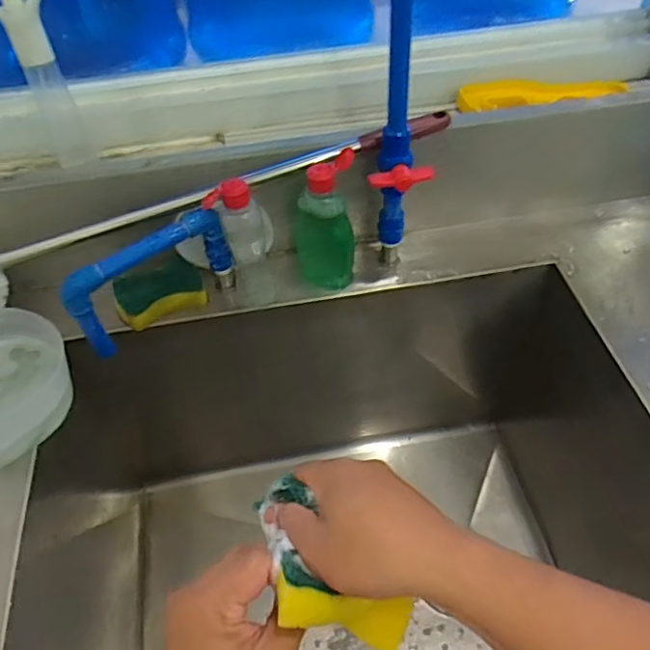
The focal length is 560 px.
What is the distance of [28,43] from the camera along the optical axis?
54.0 cm

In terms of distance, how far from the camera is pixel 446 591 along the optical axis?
0.280 metres

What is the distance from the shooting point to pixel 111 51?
30.80 inches

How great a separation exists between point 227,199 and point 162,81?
0.668ft

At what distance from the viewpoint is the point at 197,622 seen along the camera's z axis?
0.296 metres

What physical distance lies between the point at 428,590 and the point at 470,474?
0.666m

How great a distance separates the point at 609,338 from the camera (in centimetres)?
61.4

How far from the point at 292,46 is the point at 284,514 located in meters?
0.663

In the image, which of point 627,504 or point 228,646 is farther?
point 627,504

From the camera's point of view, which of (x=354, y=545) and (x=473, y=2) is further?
(x=473, y=2)

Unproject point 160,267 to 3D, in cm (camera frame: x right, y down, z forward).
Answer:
(-19.5, -6.8, 66.9)

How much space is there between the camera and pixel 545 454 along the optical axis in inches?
31.39

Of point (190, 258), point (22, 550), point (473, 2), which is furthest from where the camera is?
point (473, 2)

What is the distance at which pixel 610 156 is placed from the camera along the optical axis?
76.7 centimetres

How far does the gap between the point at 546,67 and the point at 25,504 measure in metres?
0.796

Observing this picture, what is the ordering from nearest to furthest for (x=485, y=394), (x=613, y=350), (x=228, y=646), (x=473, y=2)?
1. (x=228, y=646)
2. (x=613, y=350)
3. (x=473, y=2)
4. (x=485, y=394)

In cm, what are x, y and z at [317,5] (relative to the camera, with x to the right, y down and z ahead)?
(-1.0, -42.3, 74.6)

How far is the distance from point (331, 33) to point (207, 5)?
0.169m

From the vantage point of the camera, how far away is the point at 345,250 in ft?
2.089

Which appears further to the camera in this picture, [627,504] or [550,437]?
[550,437]

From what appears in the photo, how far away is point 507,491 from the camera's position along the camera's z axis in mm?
902

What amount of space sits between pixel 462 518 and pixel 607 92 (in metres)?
0.628

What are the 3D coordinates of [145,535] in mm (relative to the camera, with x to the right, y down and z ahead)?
(-281, 329, 879)
